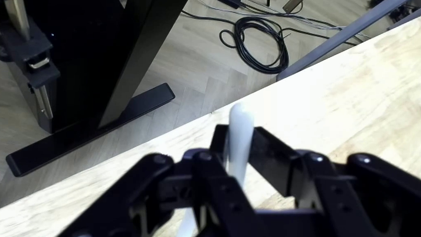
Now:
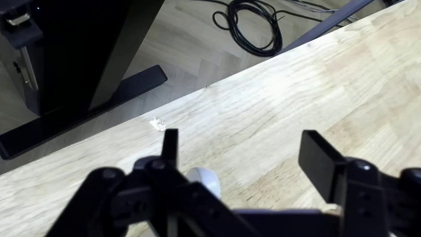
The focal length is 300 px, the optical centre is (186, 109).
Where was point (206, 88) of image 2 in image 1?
[211, 114]
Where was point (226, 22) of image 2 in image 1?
[232, 40]
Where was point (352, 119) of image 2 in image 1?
[355, 142]
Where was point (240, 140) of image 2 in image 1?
hidden
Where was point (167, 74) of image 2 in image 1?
[175, 91]
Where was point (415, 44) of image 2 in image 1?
[419, 65]
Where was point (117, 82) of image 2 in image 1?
[127, 101]
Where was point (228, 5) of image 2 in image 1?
[234, 23]
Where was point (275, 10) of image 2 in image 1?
[281, 28]
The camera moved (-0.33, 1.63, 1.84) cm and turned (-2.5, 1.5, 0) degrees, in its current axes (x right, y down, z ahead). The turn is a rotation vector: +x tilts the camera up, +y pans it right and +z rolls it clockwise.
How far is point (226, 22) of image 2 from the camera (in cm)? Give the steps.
Match in image 1: (232, 40)
Lens distortion: small
Without the rotation = (232, 40) rotated by (2.5, -1.5, 0) degrees = (224, 26)
Shift in y = 26 - 22 = 4 px, too small to triangulate
Estimated depth: about 141.9 cm
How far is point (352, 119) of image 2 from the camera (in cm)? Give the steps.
Match in image 1: (355, 142)
Lens distortion: small
Without the rotation = (355, 142) rotated by (2.5, -1.5, 0) degrees = (344, 128)
Shift in y = 128 - 119 = 9 px, too small to triangulate
Estimated depth: about 50.2 cm
